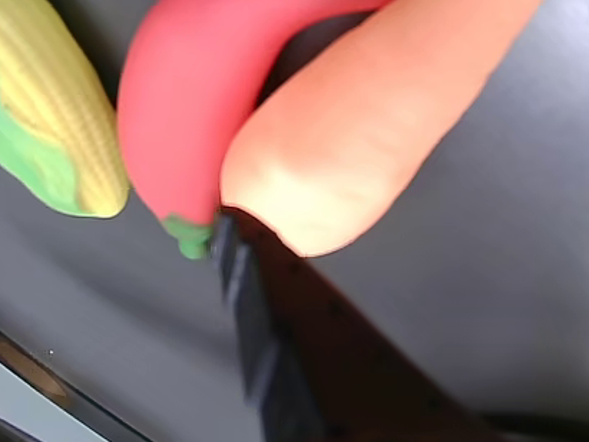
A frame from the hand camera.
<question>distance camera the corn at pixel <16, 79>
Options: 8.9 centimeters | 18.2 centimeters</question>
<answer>18.2 centimeters</answer>
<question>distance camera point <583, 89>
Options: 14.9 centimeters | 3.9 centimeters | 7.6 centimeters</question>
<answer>14.9 centimeters</answer>
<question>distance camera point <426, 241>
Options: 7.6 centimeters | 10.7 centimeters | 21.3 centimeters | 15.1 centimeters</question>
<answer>21.3 centimeters</answer>
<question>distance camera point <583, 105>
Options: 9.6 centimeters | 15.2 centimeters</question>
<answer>15.2 centimeters</answer>
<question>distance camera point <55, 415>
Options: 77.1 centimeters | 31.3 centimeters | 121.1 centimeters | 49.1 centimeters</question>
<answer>49.1 centimeters</answer>
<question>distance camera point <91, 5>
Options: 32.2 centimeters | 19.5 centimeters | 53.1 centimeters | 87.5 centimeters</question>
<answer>19.5 centimeters</answer>
